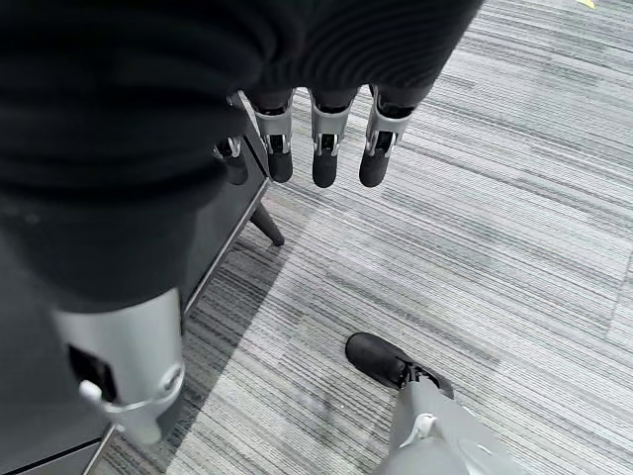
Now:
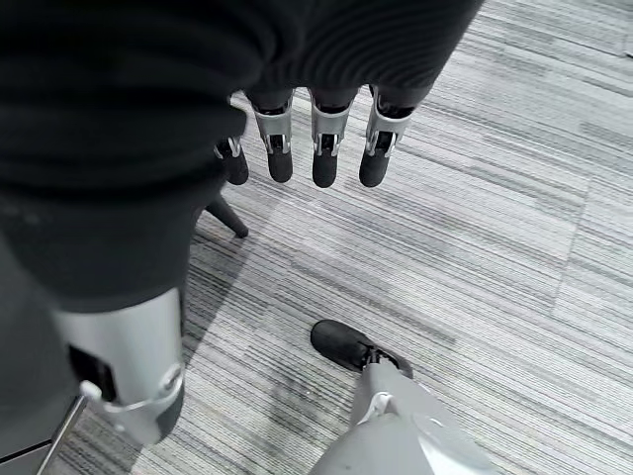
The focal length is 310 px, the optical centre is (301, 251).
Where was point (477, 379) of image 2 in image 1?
[523, 403]
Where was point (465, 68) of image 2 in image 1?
[509, 78]
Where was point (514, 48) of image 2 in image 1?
[563, 57]
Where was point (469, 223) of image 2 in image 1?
[516, 237]
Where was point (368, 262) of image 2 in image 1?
[406, 275]
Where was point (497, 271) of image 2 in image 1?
[547, 289]
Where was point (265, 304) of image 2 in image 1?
[300, 313]
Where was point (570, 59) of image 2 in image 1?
[623, 68]
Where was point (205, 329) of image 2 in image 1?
[240, 335]
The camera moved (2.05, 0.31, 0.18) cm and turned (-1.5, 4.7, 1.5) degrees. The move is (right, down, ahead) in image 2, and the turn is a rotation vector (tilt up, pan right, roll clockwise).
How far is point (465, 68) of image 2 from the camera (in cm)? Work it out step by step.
In image 1: (509, 78)
Lens distortion: small
Without the rotation = (509, 78) rotated by (1.5, -4.7, -1.5) degrees = (472, 71)
Disparity in x = 472 − 465 = 7 px, too small to triangulate
Depth ≈ 69.0 cm
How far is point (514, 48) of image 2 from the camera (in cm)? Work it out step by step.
In image 1: (563, 57)
Lens distortion: small
Without the rotation = (563, 57) rotated by (1.5, -4.7, -1.5) degrees = (521, 52)
Disparity in x = 521 − 514 = 7 px, too small to triangulate
Depth ≈ 68.9 cm
